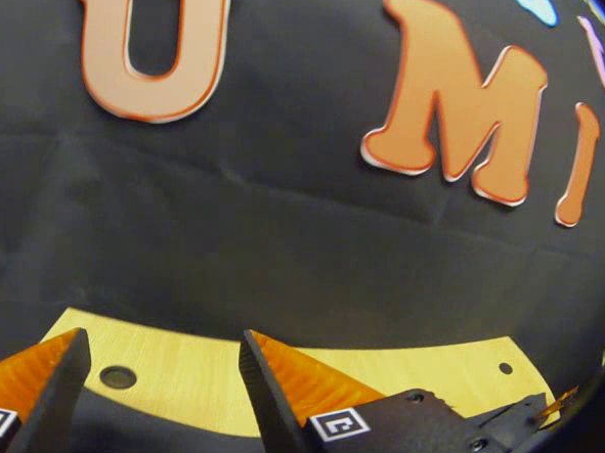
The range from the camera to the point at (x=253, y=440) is 13.6 inches.
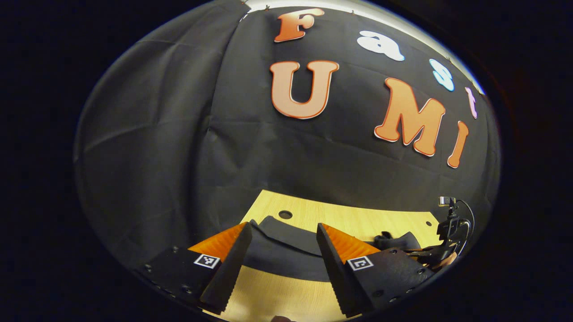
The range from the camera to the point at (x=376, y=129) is 19.1 inches.
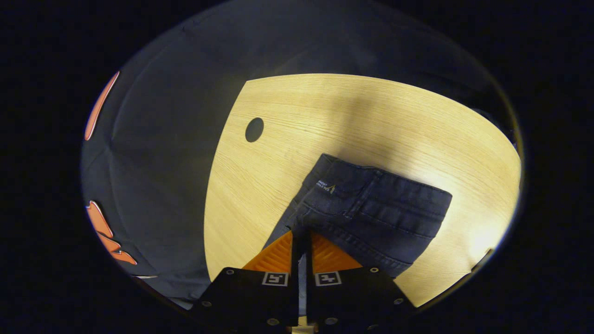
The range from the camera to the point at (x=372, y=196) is 5.7 inches.
